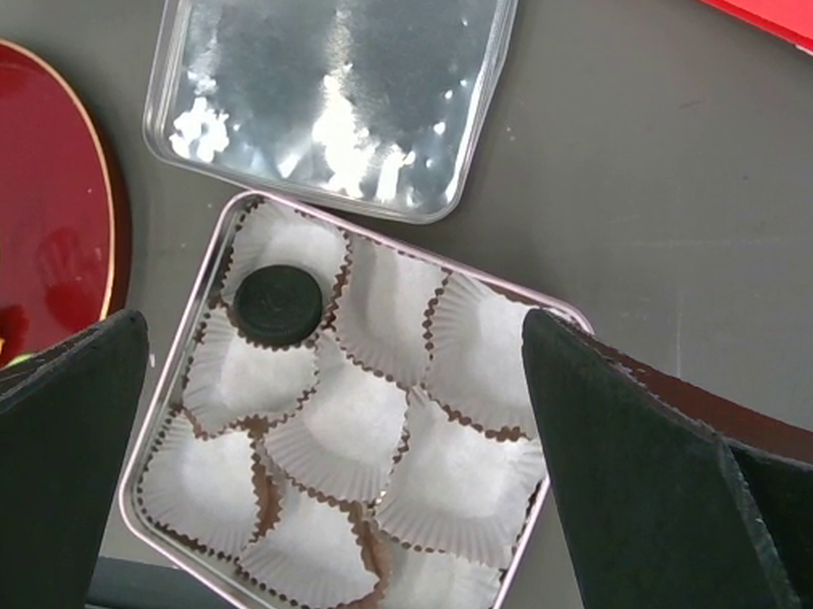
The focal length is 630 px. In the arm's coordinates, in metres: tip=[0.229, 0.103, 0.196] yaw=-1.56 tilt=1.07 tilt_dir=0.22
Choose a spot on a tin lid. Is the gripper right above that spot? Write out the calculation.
Tin lid: pixel (340, 10)
Spot straight below the gripper: (451, 332)
Error right in the picture ≈ -0.057 m
Error up in the picture ≈ 0.171 m
Picture right, in the arm's axes = (cos(yaw), sin(yaw)) = (cos(-1.56), sin(-1.56)) = (0.011, -1.000)
Picture up, in the arm's axes = (-sin(yaw), cos(yaw)) = (1.000, 0.011)
Move = error right × picture right + error up × picture up = -0.057 × (0.011, -1.000) + 0.171 × (1.000, 0.011) = (0.170, 0.059) m
Target = tip + move = (0.229, 0.103) + (0.170, 0.059) = (0.399, 0.162) m
Length of the move = √(0.170² + 0.059²) = 0.180 m
Lined up (within 0.02 m)? 0.180 ≥ 0.02, so no
